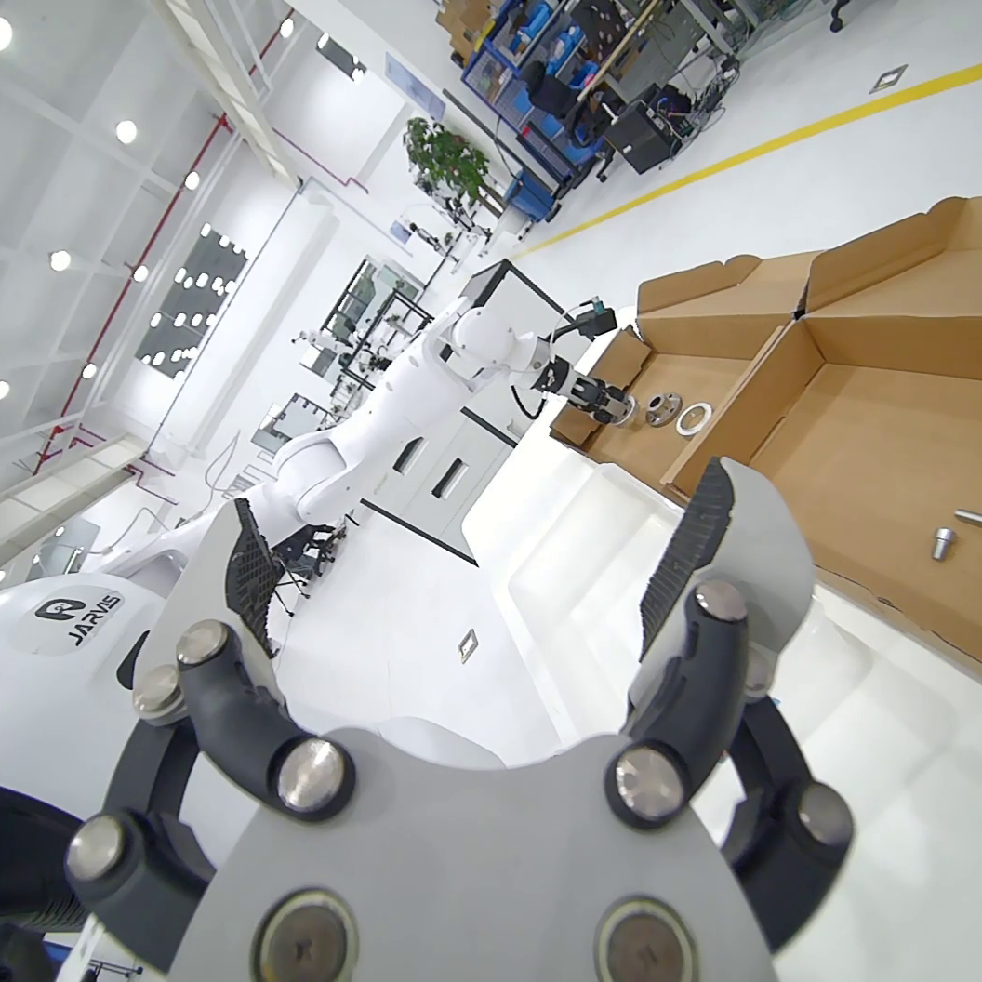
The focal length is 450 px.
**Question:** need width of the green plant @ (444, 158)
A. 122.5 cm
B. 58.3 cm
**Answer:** B

